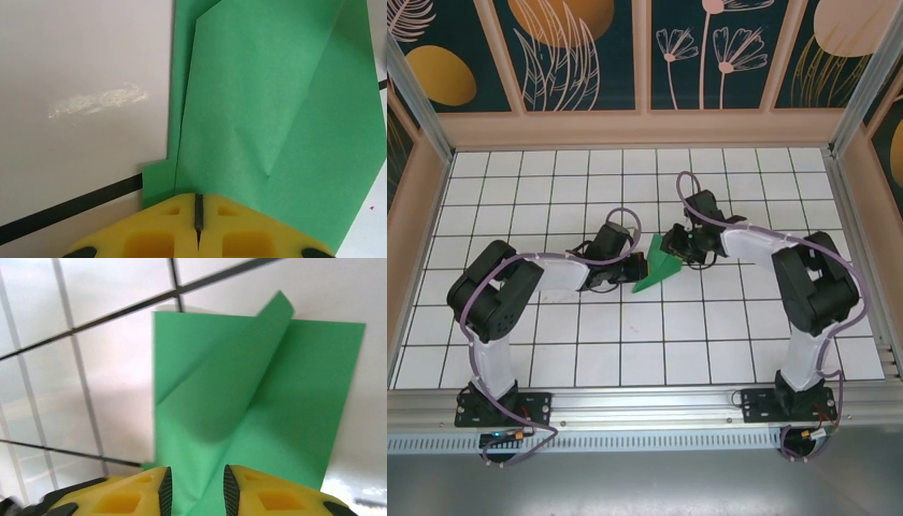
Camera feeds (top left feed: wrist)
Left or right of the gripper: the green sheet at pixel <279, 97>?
right
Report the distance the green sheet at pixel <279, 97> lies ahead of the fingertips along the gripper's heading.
3.0 centimeters
